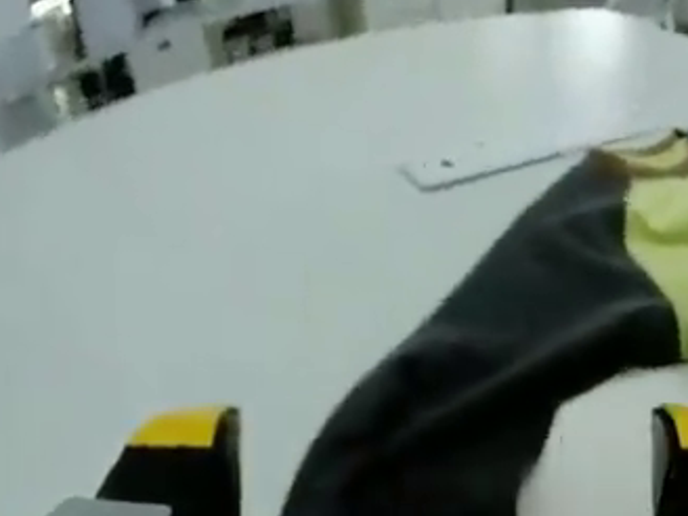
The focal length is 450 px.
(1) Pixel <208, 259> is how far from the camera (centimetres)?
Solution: 31.5 cm
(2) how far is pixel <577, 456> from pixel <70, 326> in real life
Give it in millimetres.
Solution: 331 mm
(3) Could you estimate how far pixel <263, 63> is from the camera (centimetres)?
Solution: 74.4 cm
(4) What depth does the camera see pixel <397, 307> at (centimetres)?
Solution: 24.7 cm
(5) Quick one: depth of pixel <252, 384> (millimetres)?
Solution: 225 mm
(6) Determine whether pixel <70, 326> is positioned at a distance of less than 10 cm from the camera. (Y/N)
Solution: N
